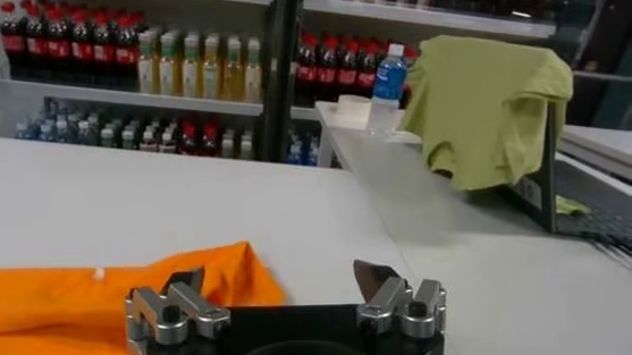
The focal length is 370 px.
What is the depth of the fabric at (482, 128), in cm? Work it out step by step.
True size ≈ 20.5 cm
Endpoints: (473, 188), (496, 41)
Size in the image = √((496 − 473)² + (188 − 41)²) = 149 px
Depth = focal length × true size ÷ size in the image = 370 × 20.5 ÷ 149 = 50.9 cm
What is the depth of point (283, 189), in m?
0.553
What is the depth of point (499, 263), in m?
0.439
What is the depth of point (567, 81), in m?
0.390
